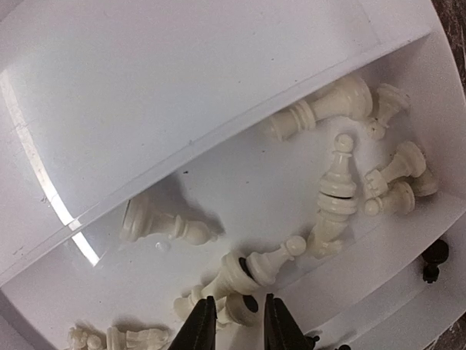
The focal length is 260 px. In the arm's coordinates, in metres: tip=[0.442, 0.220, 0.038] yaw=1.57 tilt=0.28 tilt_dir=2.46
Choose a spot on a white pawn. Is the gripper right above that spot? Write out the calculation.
White pawn: at (394, 100)
Where the gripper would land: (236, 297)
Offset right in the picture ≈ 0.066 m
Offset up in the picture ≈ 0.080 m
Picture right, in the arm's axes = (cos(yaw), sin(yaw)) = (cos(1.57), sin(1.57)) = (0.001, 1.000)
Picture up, in the arm's axes = (-sin(yaw), cos(yaw)) = (-1.000, 0.001)
Move = offset right * picture right + offset up * picture up = 0.066 * (0.001, 1.000) + 0.080 * (-1.000, 0.001) = (-0.080, 0.066) m
Target = tip + move = (0.442, 0.220) + (-0.080, 0.066) = (0.362, 0.286) m
Distance to move = sqrt((-0.080)^2 + 0.066^2) = 0.104 m
Lined up (within 0.02 m)? 0.104 >= 0.02, so no
